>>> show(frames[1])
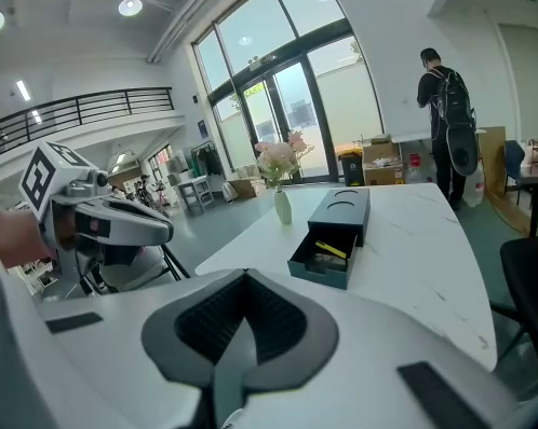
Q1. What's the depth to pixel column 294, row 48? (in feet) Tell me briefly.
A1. It's 6.8 feet away.

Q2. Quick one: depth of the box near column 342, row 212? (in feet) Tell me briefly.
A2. Roughly 1.5 feet from the viewpoint.

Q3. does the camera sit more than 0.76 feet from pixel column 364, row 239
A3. yes

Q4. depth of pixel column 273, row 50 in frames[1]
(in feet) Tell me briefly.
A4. That's 7.2 feet.

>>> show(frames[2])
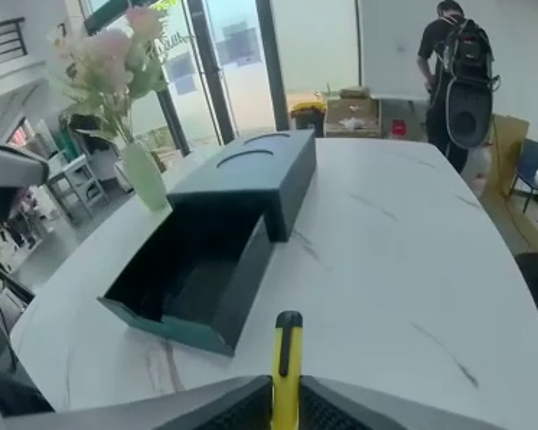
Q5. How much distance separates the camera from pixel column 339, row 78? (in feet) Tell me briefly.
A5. 8.0 feet or so.

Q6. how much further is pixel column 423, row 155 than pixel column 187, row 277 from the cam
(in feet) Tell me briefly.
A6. 0.6 feet more distance.

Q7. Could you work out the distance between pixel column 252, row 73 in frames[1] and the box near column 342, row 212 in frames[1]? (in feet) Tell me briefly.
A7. Straight line: 12.0 feet.

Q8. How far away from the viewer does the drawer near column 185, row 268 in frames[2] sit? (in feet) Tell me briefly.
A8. 0.8 feet or so.

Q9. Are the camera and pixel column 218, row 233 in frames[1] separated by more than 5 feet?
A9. yes

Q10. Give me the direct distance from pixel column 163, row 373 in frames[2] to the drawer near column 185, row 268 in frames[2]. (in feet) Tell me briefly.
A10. Estimated: 0.4 feet.

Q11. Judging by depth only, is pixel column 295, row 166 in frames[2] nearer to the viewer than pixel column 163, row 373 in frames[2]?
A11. no

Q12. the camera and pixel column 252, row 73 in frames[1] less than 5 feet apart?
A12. no

